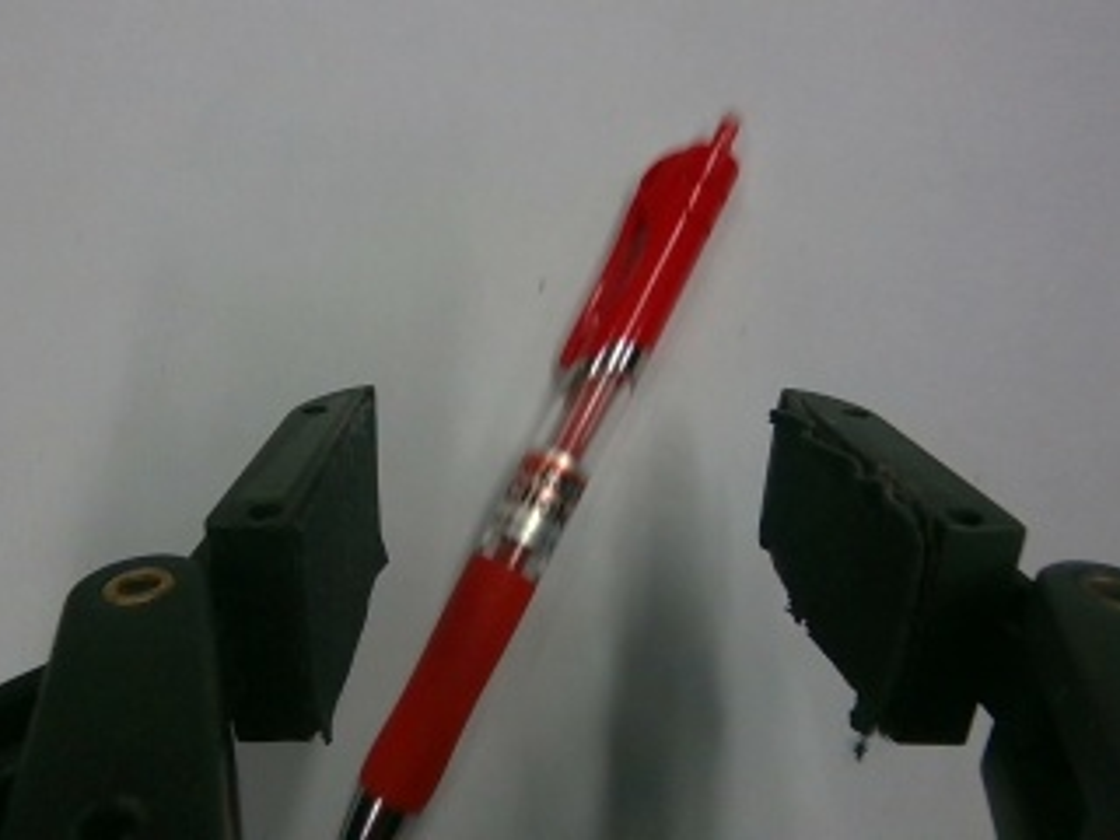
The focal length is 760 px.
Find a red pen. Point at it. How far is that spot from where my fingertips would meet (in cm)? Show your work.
Where the fingertips would meet: at (568, 471), depth: about 11.4 cm
Red pen: at (586, 435), depth: about 13.0 cm
Forward = object depth - fingertip depth = 13.0 - 11.4 = 1.6 cm
Right of the fingertips: about 0.4 cm
Down from the fingertips: about -0.5 cm
Distance = sqrt(forward^2 + right^2 + down^2) = sqrt(1.6^2 + 0.4^2 + (-0.5)^2) = 1.7 cm
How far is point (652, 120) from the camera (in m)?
0.154
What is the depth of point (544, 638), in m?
0.123
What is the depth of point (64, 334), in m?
0.146
